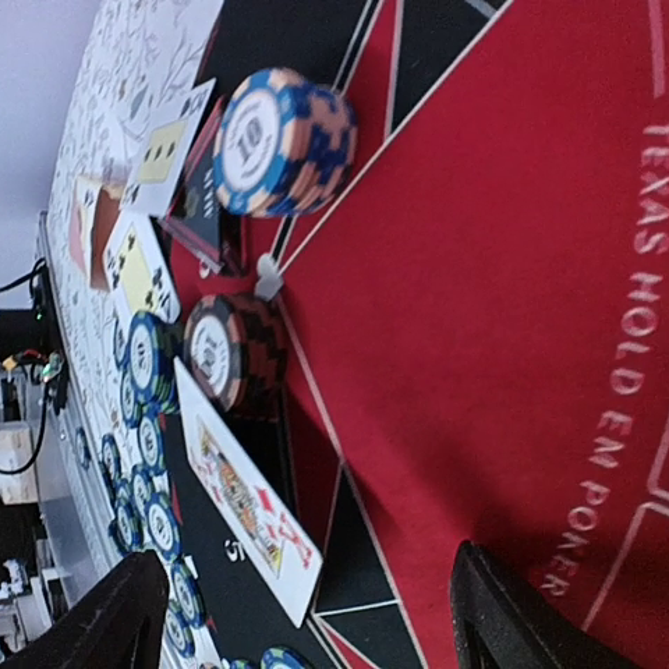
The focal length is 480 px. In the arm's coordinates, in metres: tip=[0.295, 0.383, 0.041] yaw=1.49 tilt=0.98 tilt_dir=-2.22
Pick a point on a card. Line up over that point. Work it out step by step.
Card: at (279, 549)
Spot straight below the gripper: (397, 536)
Error right in the image: about -0.037 m
Error up in the image: about -0.012 m
Image right, in the arm's axes = (cos(yaw), sin(yaw)) = (cos(1.49), sin(1.49)) = (0.081, 0.997)
Image up, in the arm's axes = (-sin(yaw), cos(yaw)) = (-0.997, 0.081)
Move = error right * image right + error up * image up = -0.037 * (0.081, 0.997) + (-0.012) * (-0.997, 0.081) = (0.009, -0.038) m
New position = tip + move = (0.295, 0.383) + (0.009, -0.038) = (0.304, 0.345) m
Length of the move = sqrt(0.009^2 + (-0.038)^2) = 0.039 m
Already lined up (within 0.02 m)? 0.039 >= 0.02, so no
